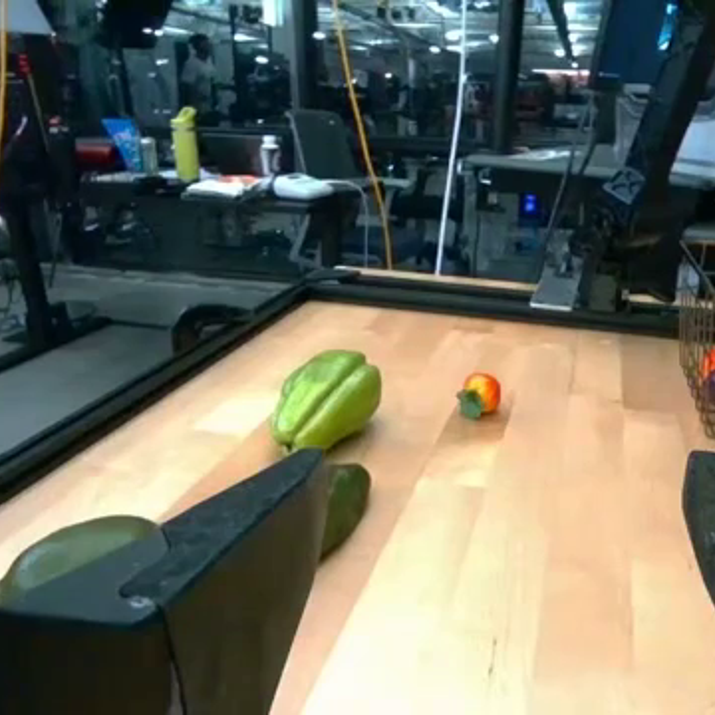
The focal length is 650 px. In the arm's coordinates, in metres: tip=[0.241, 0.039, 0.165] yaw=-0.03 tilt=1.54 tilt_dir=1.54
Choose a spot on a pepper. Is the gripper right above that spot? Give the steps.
Pepper: at (332, 390)
Spot straight below the gripper: below the picture
Offset right in the picture ~ -0.094 m
Offset up in the picture ~ 0.331 m
Picture right, in the arm's axes = (cos(yaw), sin(yaw)) = (cos(-0.03), sin(-0.03)) = (1.000, -0.030)
Picture up, in the arm's axes = (-sin(yaw), cos(yaw)) = (0.030, 1.000)
Move = offset right * picture right + offset up * picture up = -0.094 * (1.000, -0.030) + 0.331 * (0.030, 1.000) = (-0.084, 0.334) m
New position = tip + move = (0.241, 0.039) + (-0.084, 0.334) = (0.157, 0.373) m
Length of the move = sqrt((-0.084)**2 + 0.334**2) = 0.344 m
Lined up (within 0.02 m)? 0.344 >= 0.02, so no
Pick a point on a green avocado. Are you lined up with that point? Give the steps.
Green avocado: at (76, 545)
Spot straight below the gripper: below the picture
Offset right in the picture ~ -0.185 m
Offset up in the picture ~ 0.155 m
Picture right, in the arm's axes = (cos(yaw), sin(yaw)) = (cos(-0.03), sin(-0.03)) = (1.000, -0.030)
Picture up, in the arm's axes = (-sin(yaw), cos(yaw)) = (0.030, 1.000)
Move = offset right * picture right + offset up * picture up = -0.185 * (1.000, -0.030) + 0.155 * (0.030, 1.000) = (-0.180, 0.161) m
New position = tip + move = (0.241, 0.039) + (-0.180, 0.161) = (0.061, 0.200) m
Length of the move = sqrt((-0.180)**2 + 0.161**2) = 0.241 m
Lined up (within 0.02 m)? 0.241 >= 0.02, so no
